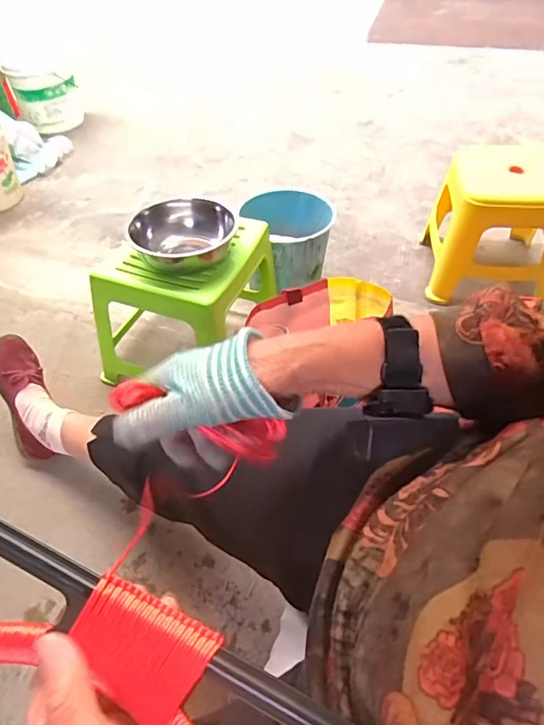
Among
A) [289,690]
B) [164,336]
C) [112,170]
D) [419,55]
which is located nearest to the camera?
[289,690]

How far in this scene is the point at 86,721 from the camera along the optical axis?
0.695 ft

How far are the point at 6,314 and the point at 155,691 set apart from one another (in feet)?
3.84

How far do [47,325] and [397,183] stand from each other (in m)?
1.12

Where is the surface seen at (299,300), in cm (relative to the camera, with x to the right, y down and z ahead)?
(4.4, -10.5, 82.4)

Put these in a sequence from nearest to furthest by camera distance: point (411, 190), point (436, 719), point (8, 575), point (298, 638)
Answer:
point (436, 719)
point (298, 638)
point (8, 575)
point (411, 190)

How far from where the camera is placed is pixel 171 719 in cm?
24.8

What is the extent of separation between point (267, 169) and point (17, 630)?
154.7 cm

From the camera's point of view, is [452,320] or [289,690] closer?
[289,690]

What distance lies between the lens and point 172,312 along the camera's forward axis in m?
0.84

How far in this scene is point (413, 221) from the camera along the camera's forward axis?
141.6cm

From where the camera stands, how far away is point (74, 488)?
892 mm

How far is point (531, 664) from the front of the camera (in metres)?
0.17

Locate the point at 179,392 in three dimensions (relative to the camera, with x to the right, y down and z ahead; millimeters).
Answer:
(-65, 20, 336)

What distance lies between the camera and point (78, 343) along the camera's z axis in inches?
44.01

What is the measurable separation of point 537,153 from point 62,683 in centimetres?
128.2

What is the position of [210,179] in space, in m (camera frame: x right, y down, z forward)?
(-0.208, -0.606, 1.591)

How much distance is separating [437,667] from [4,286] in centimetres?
136.7

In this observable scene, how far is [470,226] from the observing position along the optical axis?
1055 millimetres

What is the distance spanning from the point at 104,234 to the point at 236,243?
678 mm

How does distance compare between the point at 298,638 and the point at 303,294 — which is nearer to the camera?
the point at 298,638

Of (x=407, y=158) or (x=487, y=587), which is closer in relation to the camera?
(x=487, y=587)

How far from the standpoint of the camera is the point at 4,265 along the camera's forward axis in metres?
1.34
